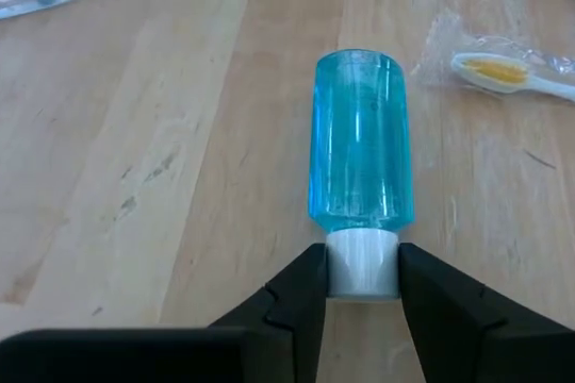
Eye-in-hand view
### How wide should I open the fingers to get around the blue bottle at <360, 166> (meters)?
0.032 m

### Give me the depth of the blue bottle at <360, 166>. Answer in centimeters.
10.5 cm

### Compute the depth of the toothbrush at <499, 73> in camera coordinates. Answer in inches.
5.5 in

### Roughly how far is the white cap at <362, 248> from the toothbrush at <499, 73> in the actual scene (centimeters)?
9.8 cm

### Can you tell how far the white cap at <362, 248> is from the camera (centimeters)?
9.9 cm

